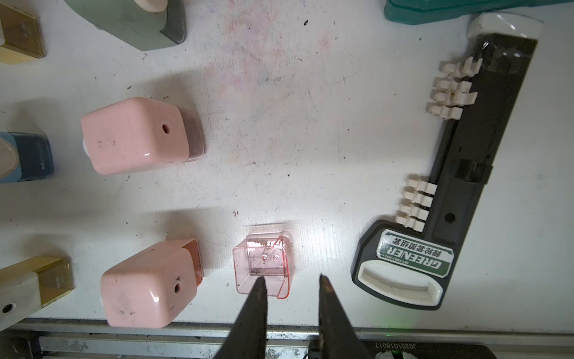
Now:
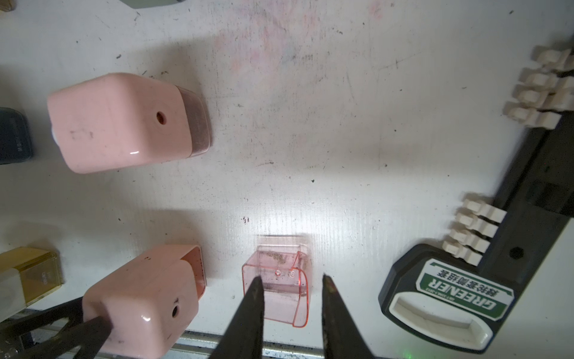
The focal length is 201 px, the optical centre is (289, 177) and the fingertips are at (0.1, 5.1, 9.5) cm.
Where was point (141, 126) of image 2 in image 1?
[151, 135]
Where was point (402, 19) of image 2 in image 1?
[344, 48]
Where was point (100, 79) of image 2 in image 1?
[122, 102]
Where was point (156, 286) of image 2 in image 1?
[161, 264]
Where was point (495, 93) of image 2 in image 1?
[417, 96]
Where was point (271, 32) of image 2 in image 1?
[248, 62]
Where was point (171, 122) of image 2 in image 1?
[173, 132]
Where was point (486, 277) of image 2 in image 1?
[430, 241]
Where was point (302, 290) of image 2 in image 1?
[286, 271]
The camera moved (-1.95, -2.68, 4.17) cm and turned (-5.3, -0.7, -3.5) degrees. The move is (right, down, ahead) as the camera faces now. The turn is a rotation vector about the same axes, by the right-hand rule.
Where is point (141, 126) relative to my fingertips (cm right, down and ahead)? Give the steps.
Same point in image 1: (151, 135)
Lens distortion: small
With the camera's turn undone = (151, 135) rotated by (5.3, 0.7, 3.5) degrees = (154, 107)
Disparity in y = 107 - 126 = -19 px
Pixels from centre = 107 - 177 = -70 px
Depth = (focal length * move down - pixels from centre * move ahead) / disparity = (201 * (-2.68) - (-70) * 4.17) / (-19) = (-538.68 - (-291.9)) / (-19) = -246.78 / (-19) = 13.0 cm
Right of the camera ≈ -9.6 cm
Down from the camera ≈ -3.0 cm
From the fingertips = (right, down, depth) - fingertips = (-9.6, -3.0, 13.0) - (0.1, 5.1, 9.5) = (-9.7, -8.1, 3.5) cm
Between the fingers? no
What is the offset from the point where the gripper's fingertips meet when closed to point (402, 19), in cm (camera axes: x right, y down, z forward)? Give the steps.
Same point in image 1: (344, 48)
Lens distortion: small
With the camera's turn undone = (344, 48) rotated by (5.3, 0.7, 3.5) degrees = (359, 24)
Disparity in x = 359 - 402 = -43 px
Pixels from centre = 359 - 289 = 70 px
Depth = (focal length * move right - pixels from centre * move ahead) / disparity = (201 * (-1.95) - 70 * 4.17) / (-43) = (-391.95 - 291.9) / (-43) = -683.85 / (-43) = 15.9 cm
Right of the camera ≈ 8.9 cm
Down from the camera ≈ -11.6 cm
From the fingertips = (right, down, depth) - fingertips = (8.9, -11.6, 15.9) - (0.1, 5.1, 9.5) = (8.8, -16.7, 6.4) cm
Between the fingers? no
